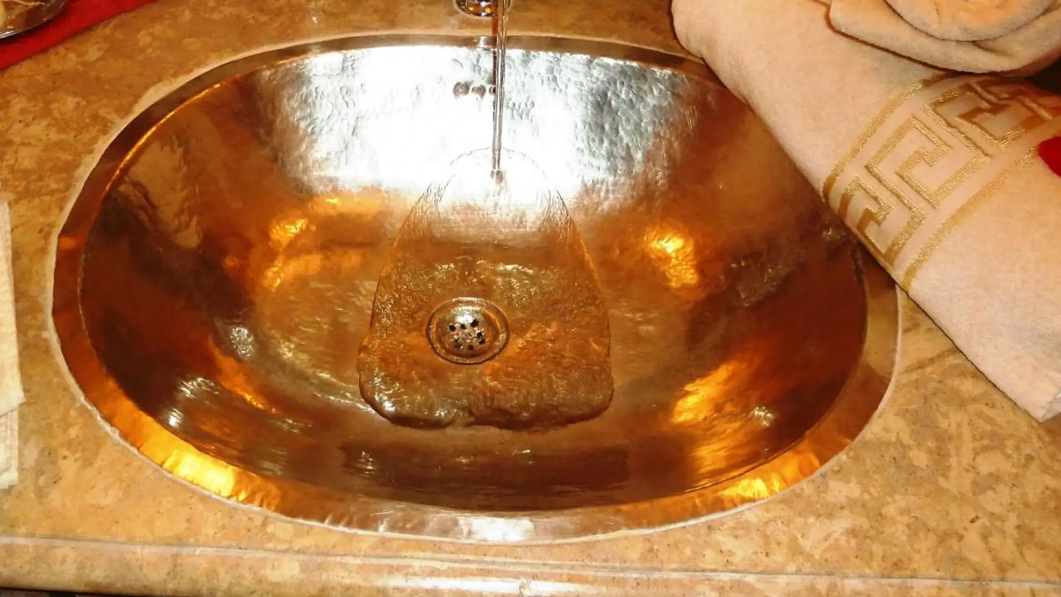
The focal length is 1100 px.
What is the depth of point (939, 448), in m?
0.55
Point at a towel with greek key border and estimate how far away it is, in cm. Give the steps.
Position in the image: (939, 162)
Endpoints: (847, 224), (1043, 90)
Size in pixels = sqrt((1043 - 847)^2 + (224 - 90)^2) = 237 px
Real size: about 12.9 cm
Depth = focal length * real size / size in pixels = 1100 * 12.9 / 237 = 59.9 cm
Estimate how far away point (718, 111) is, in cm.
74.4
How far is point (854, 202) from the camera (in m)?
0.62
